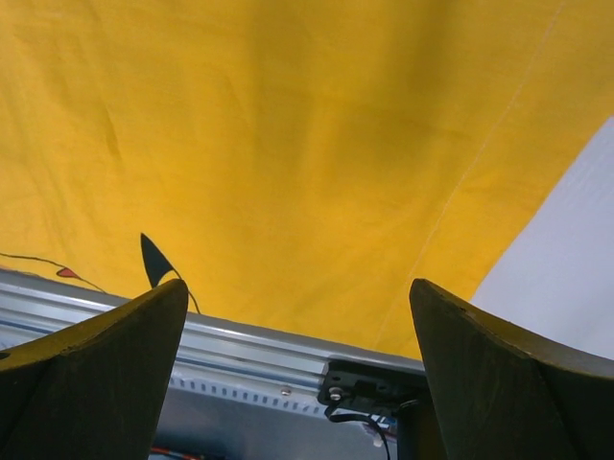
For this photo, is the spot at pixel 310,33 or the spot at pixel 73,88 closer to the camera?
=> The spot at pixel 310,33.
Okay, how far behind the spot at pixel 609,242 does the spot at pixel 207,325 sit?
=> 10.7 centimeters.
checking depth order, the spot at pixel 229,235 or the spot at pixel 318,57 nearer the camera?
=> The spot at pixel 318,57.
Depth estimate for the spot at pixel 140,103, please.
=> 18.0 centimeters.
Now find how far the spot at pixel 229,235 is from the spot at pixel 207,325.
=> 11.1 centimeters.
